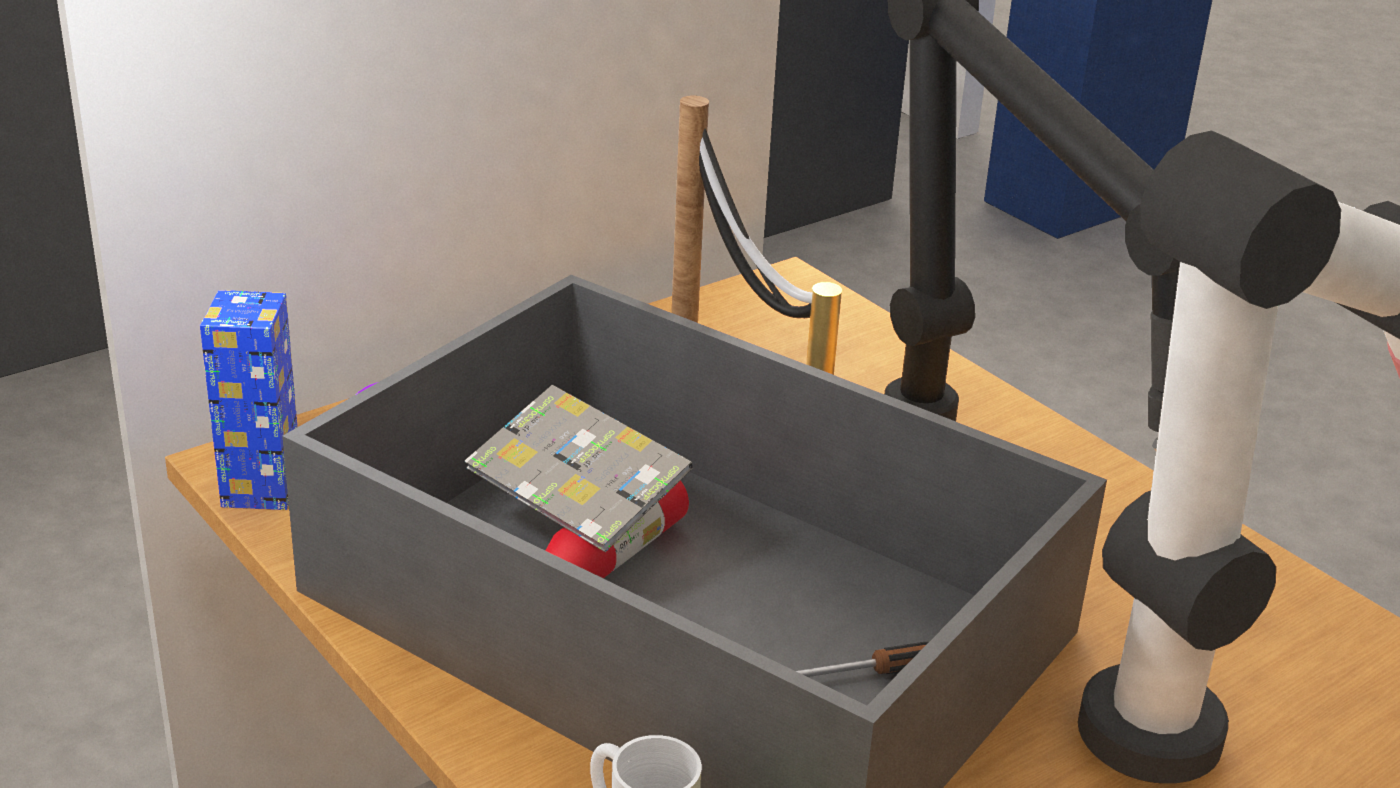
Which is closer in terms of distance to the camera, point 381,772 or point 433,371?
point 433,371

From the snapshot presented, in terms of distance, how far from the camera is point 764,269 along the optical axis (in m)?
1.810

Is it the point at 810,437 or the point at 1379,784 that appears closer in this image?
the point at 1379,784

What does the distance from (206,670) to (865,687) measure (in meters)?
0.896

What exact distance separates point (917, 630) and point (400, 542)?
1.562ft

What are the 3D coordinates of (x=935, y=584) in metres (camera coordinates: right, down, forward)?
(0.223, 0.181, 1.692)

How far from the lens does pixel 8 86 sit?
3.013m

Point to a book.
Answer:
[579, 467]

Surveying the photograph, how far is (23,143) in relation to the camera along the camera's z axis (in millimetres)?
3073

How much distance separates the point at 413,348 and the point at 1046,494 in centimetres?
81.2

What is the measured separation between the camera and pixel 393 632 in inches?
62.21

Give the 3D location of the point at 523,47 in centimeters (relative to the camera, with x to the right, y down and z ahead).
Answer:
(-19.5, -38.3, 197.3)

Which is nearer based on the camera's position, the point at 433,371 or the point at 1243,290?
the point at 1243,290

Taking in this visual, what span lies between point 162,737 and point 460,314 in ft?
2.688

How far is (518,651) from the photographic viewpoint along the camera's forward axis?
1484 millimetres

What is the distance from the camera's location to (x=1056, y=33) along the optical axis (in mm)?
3760

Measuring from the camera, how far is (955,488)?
164.1 cm

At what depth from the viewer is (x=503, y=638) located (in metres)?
1.488
